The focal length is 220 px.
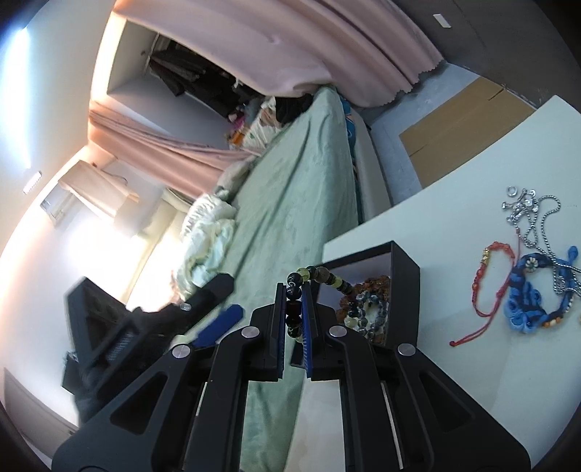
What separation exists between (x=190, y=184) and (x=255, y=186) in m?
1.284

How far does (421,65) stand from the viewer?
3.159 feet

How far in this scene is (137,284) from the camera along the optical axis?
1727 millimetres

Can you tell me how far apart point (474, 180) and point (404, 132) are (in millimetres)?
1112

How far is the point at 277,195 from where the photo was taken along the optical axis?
0.753 metres

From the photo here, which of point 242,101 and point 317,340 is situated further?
point 242,101

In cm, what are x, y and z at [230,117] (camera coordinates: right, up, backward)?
(-70.9, 133.6, -229.5)

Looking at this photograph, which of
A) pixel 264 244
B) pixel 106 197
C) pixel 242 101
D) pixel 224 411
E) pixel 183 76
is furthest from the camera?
pixel 242 101

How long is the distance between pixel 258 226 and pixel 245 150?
1.308 m

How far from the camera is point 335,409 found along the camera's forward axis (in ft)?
0.581

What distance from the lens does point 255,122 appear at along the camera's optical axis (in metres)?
1.672

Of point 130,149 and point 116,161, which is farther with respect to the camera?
point 116,161

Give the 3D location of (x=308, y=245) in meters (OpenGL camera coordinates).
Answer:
(0.032, -0.027, -0.421)

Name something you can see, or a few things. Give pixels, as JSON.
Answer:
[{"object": "red cord bracelet", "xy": [490, 279]}, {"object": "dark mixed-bead bracelet", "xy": [319, 277]}, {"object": "blue knotted bracelet", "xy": [530, 301]}, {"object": "silver chain", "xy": [537, 218]}]

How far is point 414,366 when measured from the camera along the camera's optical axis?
5.5cm

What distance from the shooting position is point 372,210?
610 millimetres

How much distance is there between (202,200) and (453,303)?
1625 millimetres

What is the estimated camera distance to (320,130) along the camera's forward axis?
75.1 cm
